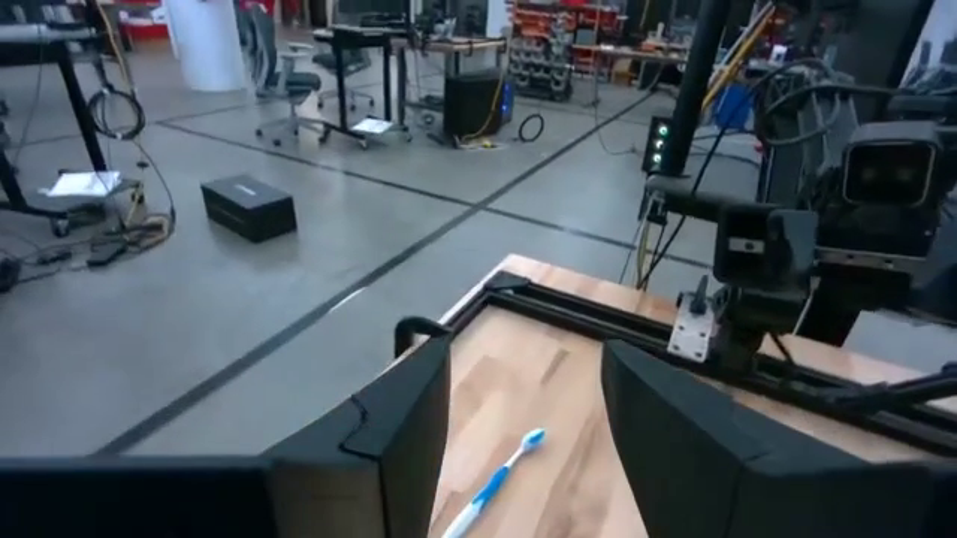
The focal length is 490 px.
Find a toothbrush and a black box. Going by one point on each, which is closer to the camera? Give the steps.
Toothbrush: pixel (533, 438), depth ≈ 53.7 cm
Black box: pixel (247, 203), depth ≈ 264.5 cm
Comparison: 53.7 < 264.5
Closer to the camera: toothbrush
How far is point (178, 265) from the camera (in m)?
2.43
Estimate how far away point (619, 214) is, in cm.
334.4
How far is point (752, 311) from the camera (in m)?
0.59
